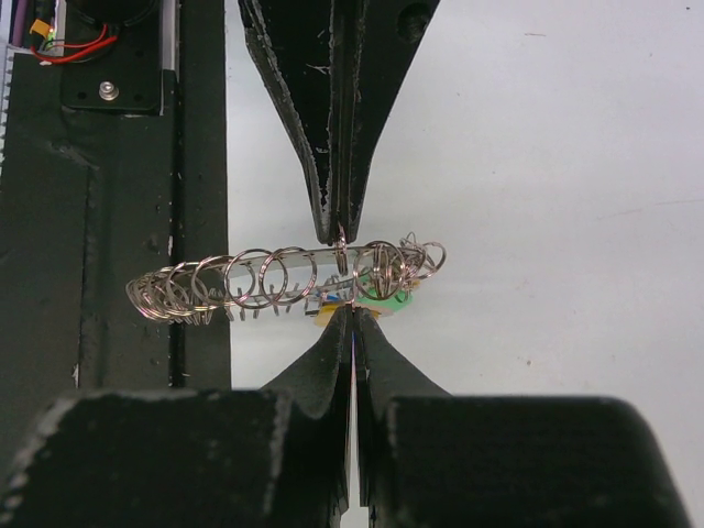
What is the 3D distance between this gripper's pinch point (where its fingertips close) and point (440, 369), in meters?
0.220

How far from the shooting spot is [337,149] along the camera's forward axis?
124mm

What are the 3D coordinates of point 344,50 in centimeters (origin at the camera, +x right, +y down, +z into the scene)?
(-0.3, -5.3, 10.4)

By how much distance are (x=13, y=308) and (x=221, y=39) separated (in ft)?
0.900

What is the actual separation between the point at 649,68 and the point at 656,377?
32.9cm

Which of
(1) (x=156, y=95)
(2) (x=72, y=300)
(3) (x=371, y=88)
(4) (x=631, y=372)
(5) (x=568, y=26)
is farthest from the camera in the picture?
(5) (x=568, y=26)

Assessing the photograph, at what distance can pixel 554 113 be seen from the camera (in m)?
0.426

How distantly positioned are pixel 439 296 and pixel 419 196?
90 millimetres

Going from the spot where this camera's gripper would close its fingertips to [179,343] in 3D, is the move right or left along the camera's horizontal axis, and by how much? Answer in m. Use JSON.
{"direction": "left", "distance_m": 0.131}

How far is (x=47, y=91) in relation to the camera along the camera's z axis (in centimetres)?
33.5

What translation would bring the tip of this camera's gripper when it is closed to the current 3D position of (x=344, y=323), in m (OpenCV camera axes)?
(-0.002, -0.001, -0.027)

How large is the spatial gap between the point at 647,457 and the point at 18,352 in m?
0.370

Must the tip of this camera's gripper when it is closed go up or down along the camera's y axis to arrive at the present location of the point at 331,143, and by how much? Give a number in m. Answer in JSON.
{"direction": "up", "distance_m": 0.052}

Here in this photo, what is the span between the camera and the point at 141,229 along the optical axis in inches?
12.89

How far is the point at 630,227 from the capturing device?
1.350 feet

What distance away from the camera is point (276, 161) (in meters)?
0.363

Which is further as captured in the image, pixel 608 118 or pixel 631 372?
pixel 608 118

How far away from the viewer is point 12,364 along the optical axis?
0.960 feet

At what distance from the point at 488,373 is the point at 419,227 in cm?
13.5

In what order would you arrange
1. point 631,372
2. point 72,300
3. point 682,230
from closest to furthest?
point 72,300, point 631,372, point 682,230

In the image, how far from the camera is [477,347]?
1.174 feet

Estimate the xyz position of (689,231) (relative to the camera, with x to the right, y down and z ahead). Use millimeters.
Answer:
(329, -35, 422)

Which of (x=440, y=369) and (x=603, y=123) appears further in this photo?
(x=603, y=123)

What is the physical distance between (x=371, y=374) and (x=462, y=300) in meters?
0.291

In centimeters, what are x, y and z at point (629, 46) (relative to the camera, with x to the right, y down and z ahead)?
(29.8, -24.0, 46.4)

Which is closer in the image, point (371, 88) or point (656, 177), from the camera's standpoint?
point (371, 88)

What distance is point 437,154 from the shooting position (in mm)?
393
